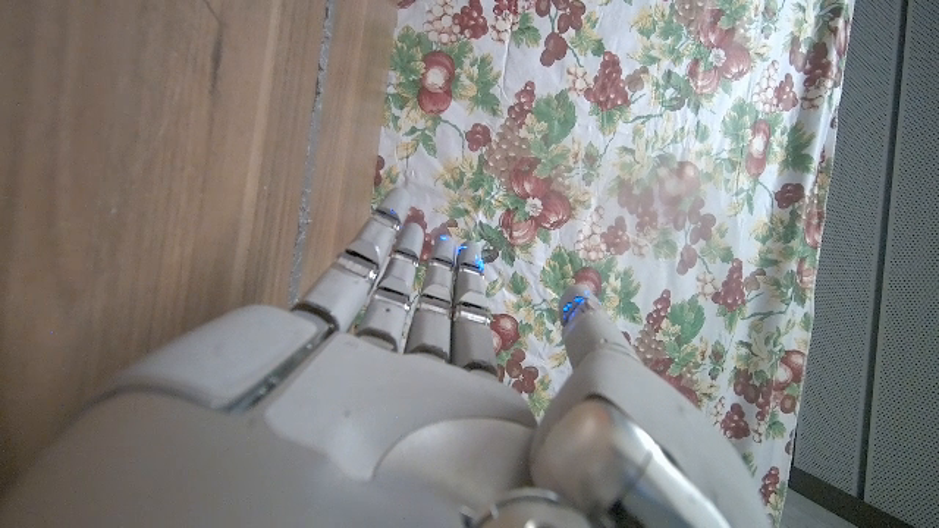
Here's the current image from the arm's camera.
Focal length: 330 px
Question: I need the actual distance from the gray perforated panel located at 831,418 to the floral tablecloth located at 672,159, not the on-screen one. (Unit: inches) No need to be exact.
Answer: 47 inches.

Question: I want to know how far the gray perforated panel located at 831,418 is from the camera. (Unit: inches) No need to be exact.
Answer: 44 inches.

